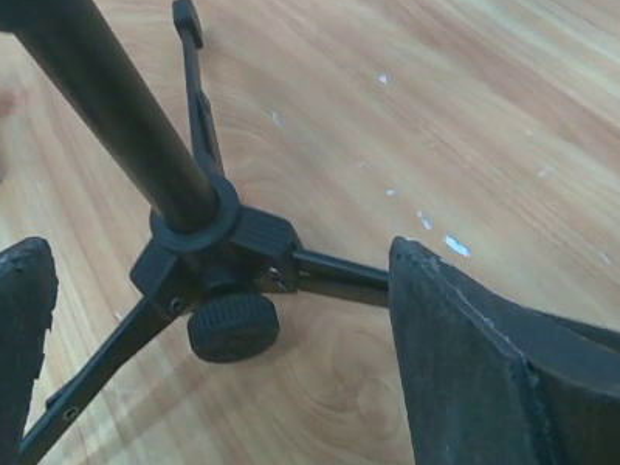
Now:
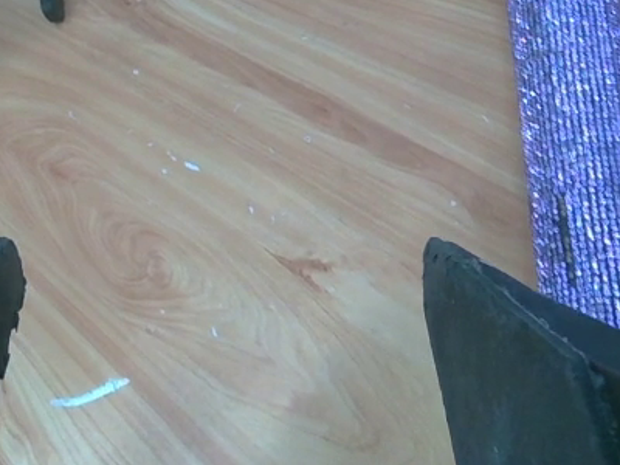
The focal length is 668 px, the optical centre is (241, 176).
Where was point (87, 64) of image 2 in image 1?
[311, 52]
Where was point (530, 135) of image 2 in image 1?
out of view
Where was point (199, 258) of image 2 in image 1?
hidden
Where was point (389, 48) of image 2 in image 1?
out of view
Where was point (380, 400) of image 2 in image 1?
out of view
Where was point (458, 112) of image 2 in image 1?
out of view
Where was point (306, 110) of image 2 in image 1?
out of view
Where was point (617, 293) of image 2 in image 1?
out of view
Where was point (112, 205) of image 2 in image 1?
hidden
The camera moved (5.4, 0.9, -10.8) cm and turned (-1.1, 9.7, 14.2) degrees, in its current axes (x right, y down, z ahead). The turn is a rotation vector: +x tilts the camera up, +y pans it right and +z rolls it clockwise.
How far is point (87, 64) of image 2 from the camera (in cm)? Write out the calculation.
Match in image 1: (311, 52)
Lens distortion: small
Corrected for the turn = (311, 52) rotated by (1.1, -9.7, -14.2) degrees = (164, 39)
Disparity in x = 164 − 87 = 77 px
Pixels from centre = 164 − 241 = -77 px
Depth = (focal length × move right − pixels from centre × move ahead) ÷ disparity = (668 × 5.4 − (-77) × (-10.8)) ÷ 77 = (3607.2 − 831.6) ÷ 77 = 2775.6 ÷ 77 = 36.0 cm
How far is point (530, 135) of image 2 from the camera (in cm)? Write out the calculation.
Match in image 1: out of view, so can't triangulate
Depth by eye ≈ 23.6 cm
